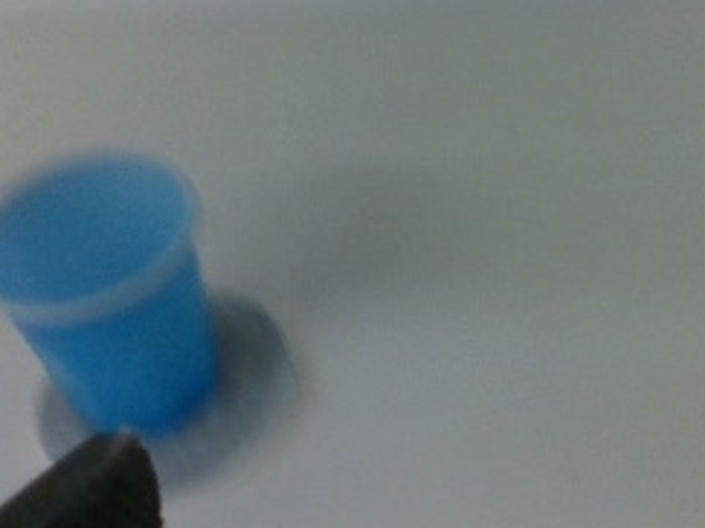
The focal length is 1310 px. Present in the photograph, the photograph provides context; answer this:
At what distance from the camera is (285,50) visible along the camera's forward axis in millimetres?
623

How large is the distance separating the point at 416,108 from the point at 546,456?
0.200 meters

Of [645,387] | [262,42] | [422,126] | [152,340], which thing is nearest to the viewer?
[152,340]

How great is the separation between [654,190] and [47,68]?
0.303 m

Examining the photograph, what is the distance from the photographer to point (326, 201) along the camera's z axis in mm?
541

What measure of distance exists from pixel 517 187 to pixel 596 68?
8.5 centimetres

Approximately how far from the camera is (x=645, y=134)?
0.540 meters

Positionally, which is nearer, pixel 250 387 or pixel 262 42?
pixel 250 387

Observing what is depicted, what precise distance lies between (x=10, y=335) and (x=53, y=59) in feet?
0.610

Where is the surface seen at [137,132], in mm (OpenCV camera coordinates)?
(-96, -59, 595)

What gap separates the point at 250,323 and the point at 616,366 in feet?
0.445

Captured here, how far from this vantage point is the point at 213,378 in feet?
1.527

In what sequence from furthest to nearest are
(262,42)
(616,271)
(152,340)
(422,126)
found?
1. (262,42)
2. (422,126)
3. (616,271)
4. (152,340)

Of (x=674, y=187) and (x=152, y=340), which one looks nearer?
(x=152, y=340)

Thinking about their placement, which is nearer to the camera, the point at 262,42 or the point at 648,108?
the point at 648,108

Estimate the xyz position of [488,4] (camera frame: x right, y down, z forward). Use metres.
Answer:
(0.064, -0.123, 0.612)

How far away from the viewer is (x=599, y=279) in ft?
1.589

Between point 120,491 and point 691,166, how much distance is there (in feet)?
1.456

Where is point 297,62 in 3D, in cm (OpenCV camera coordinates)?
(-2.6, -9.5, 61.5)

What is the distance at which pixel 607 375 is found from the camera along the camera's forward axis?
45.0 cm

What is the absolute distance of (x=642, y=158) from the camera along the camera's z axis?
53.0 cm

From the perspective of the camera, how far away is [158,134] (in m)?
0.593

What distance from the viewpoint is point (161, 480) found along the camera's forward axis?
44.5 centimetres
